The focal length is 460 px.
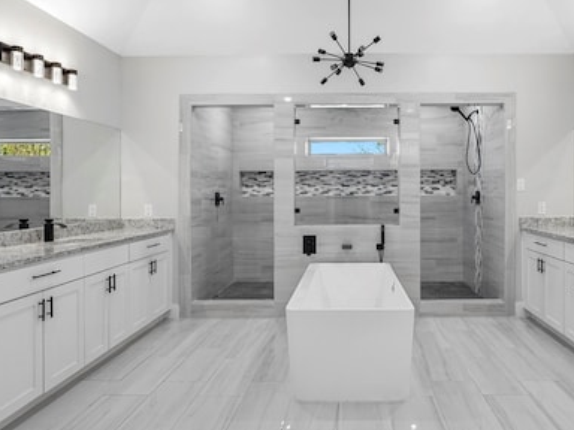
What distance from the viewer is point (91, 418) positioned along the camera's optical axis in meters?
2.89

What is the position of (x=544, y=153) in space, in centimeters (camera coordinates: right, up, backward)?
(267, 64, -438)

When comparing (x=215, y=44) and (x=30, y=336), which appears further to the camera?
(x=215, y=44)

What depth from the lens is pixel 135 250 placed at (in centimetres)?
419

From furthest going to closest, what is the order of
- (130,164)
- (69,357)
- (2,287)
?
(130,164) → (69,357) → (2,287)

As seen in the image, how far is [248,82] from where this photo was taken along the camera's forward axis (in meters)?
4.78

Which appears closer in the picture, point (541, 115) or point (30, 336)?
point (30, 336)

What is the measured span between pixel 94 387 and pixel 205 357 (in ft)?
2.56

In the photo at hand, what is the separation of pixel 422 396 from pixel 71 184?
3.38 metres

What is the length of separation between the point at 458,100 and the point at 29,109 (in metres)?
3.79

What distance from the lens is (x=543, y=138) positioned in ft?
14.4

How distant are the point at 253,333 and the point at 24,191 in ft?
7.12

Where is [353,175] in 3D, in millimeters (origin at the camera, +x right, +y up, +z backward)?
(780, 462, -5177)

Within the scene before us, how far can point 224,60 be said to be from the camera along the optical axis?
4.79 meters

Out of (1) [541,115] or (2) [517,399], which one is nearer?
(2) [517,399]

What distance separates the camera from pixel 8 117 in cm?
353

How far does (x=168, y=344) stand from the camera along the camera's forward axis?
418 cm

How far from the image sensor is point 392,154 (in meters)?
4.72

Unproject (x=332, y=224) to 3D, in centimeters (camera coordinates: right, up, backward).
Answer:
(51, -10, -489)

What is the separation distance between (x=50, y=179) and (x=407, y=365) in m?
3.17

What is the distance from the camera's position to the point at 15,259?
9.19 ft

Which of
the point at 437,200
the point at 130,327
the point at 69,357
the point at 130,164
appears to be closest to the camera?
the point at 69,357

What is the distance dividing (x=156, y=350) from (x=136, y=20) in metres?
3.08
